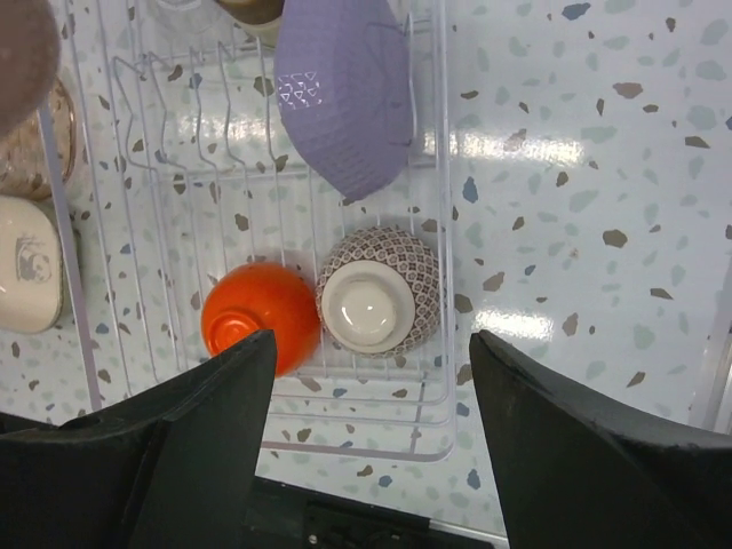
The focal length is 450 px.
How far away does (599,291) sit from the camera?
377mm

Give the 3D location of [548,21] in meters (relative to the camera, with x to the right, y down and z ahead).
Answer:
(0.135, -0.203, 0.347)

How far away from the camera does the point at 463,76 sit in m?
0.37

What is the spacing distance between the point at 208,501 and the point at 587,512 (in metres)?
0.07

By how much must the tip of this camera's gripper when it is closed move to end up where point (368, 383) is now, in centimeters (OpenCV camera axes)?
(-0.5, 8.2, 29.3)

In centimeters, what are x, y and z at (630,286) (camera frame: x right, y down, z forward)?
(21.2, 0.4, 37.1)

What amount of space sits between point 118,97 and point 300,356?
0.32 m

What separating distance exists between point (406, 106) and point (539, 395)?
0.914 ft

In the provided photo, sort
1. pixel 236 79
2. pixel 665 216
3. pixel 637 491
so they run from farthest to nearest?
1. pixel 236 79
2. pixel 665 216
3. pixel 637 491

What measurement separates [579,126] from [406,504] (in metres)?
0.39

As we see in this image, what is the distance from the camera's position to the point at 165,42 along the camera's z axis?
1.386 ft

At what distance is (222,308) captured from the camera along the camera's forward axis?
1.230 ft

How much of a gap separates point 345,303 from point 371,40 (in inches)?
7.07

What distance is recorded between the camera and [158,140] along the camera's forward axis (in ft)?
1.45

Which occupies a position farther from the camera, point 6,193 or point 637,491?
point 6,193

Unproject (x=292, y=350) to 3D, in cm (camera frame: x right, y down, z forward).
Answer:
(-7.1, 5.9, 38.4)

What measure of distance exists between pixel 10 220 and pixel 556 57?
582 millimetres

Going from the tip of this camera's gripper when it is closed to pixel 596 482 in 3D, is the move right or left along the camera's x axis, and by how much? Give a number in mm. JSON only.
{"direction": "right", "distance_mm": 33}

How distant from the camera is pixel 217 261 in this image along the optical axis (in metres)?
0.46

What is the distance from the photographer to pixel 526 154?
370 mm

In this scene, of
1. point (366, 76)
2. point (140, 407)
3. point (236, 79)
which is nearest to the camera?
point (140, 407)

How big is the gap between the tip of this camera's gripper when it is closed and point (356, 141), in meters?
0.17

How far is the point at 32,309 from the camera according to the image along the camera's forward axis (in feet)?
1.68

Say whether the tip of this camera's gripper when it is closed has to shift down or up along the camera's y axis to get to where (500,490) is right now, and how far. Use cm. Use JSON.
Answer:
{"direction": "down", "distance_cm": 3.5}

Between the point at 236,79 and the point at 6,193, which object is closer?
the point at 236,79

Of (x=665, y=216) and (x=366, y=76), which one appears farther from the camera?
(x=665, y=216)

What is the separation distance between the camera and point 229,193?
1.435ft
